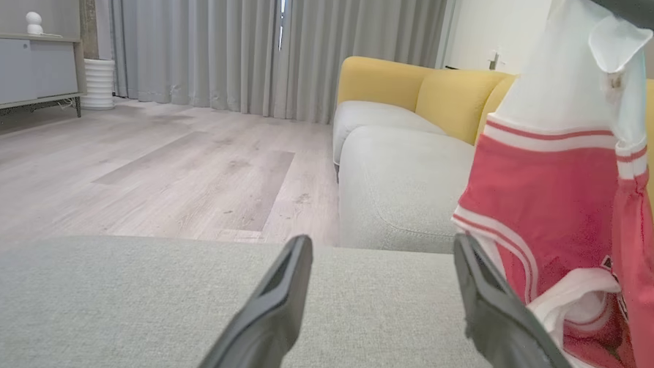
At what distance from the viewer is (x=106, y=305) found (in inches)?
11.81

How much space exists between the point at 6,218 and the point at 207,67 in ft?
8.516

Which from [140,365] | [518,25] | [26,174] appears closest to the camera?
[140,365]

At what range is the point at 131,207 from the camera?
1353 millimetres

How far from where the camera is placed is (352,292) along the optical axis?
331mm

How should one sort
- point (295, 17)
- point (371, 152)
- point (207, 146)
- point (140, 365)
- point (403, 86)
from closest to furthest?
point (140, 365) → point (371, 152) → point (207, 146) → point (403, 86) → point (295, 17)

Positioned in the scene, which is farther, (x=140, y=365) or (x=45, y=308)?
(x=45, y=308)

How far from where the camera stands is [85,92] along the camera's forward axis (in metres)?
2.631

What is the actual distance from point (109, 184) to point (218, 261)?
1.384m

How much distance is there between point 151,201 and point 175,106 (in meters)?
2.305

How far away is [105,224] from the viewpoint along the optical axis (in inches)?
47.92

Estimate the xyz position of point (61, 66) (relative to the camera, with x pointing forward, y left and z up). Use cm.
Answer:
(237.2, 155.8, 68.8)

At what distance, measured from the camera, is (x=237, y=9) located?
3.383m

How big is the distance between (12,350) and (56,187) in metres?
1.460

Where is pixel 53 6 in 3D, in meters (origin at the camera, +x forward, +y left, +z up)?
(2.741, 1.842, 1.196)

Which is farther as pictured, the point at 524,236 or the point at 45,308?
the point at 45,308

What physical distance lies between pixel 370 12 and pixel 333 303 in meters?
3.492

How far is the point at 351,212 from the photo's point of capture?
0.846 meters

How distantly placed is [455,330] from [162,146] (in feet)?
7.103

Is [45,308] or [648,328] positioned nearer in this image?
[648,328]

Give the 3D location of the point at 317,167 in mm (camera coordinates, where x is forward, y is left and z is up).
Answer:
(2123, 47, 91)

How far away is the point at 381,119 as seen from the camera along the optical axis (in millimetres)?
1843

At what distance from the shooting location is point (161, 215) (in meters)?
1.317
